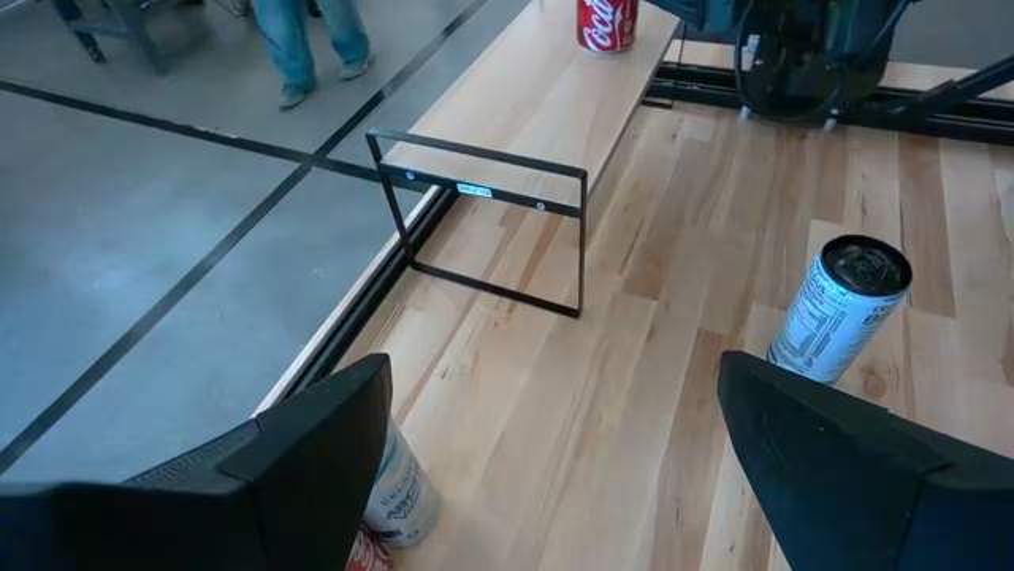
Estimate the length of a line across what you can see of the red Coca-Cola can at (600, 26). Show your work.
Physical span ≈ 6.1 cm
Opposite edges: (579, 26), (636, 26)
Span in pixels = 636 - 579 = 57 px
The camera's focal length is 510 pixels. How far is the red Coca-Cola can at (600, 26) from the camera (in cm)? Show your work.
Depth = focal length × physical span / span in pixels = 510 × 6.1 / 57 = 54.6 cm
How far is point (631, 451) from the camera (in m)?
0.430
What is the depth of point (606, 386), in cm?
46.9
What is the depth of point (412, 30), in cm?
291.3
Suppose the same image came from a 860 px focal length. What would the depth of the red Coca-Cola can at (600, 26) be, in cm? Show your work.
Depth = focal length × physical span / span in pixels = 860 × 6.1 / 57 = 92.0 cm
